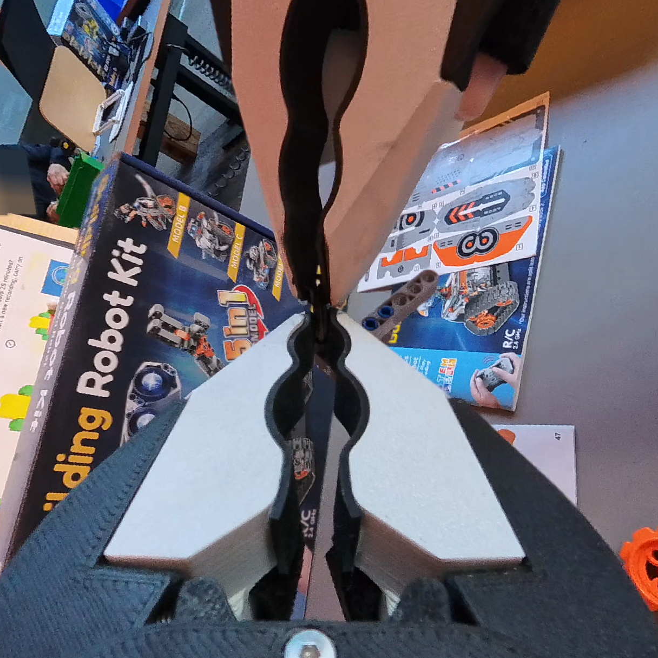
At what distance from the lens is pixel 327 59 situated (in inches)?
5.12

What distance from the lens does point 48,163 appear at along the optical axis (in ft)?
7.099

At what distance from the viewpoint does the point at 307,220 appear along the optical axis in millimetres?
128

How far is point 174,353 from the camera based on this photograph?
0.295 m

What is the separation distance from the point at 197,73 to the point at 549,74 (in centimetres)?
254.8

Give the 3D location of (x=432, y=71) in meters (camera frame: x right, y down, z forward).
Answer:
(0.022, -0.055, 0.097)

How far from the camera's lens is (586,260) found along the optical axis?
276 millimetres

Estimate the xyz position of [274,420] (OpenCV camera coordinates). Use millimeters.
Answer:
(-12, 19, 90)

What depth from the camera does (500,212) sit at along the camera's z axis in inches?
12.91

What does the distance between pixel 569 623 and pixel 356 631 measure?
28 mm

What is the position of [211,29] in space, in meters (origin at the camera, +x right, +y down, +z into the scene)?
(-0.969, -2.438, 3.711)

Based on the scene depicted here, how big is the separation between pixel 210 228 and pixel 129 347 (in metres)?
0.107

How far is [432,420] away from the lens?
8.8 centimetres

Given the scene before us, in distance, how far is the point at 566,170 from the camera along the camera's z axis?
304mm

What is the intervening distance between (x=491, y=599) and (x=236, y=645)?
0.034 meters

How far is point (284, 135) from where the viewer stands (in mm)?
119
